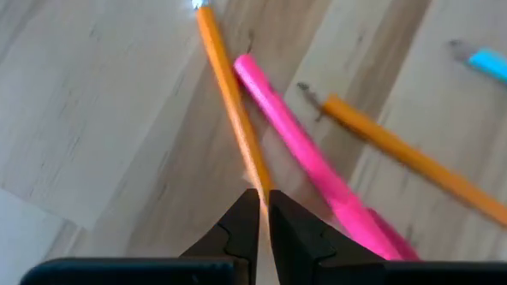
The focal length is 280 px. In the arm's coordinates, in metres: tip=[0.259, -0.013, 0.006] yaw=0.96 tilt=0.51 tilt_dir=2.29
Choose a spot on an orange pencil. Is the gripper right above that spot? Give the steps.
Orange pencil: at (226, 86)
Where the gripper would land: (262, 205)
Gap right in the picture: about -0.016 m
Gap up in the picture: about 0.050 m
Picture right, in the arm's axes = (cos(yaw), sin(yaw)) = (cos(0.96), sin(0.96)) = (0.574, 0.819)
Picture up, in the arm's axes = (-sin(yaw), cos(yaw)) = (-0.819, 0.574)
Move = gap right * picture right + gap up * picture up = -0.016 * (0.574, 0.819) + 0.050 * (-0.819, 0.574) = (-0.050, 0.016) m
Target = tip + move = (0.259, -0.013) + (-0.050, 0.016) = (0.209, 0.003) m
Distance to move = sqrt((-0.050)^2 + 0.016^2) = 0.052 m
Lined up (within 0.02 m)? 0.052 >= 0.02, so no
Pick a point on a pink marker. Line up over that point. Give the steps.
Pink marker: at (309, 154)
Where the gripper would land: (262, 205)
Gap right in the picture: about 0.019 m
Gap up in the picture: about 0.021 m
Picture right, in the arm's axes = (cos(yaw), sin(yaw)) = (cos(0.96), sin(0.96)) = (0.574, 0.819)
Picture up, in the arm's axes = (-sin(yaw), cos(yaw)) = (-0.819, 0.574)
Move = gap right * picture right + gap up * picture up = 0.019 * (0.574, 0.819) + 0.021 * (-0.819, 0.574) = (-0.006, 0.028) m
Target = tip + move = (0.259, -0.013) + (-0.006, 0.028) = (0.253, 0.015) m
Distance to move = sqrt((-0.006)^2 + 0.028^2) = 0.029 m
Lined up before the move (within 0.02 m)? 0.029 >= 0.02, so no
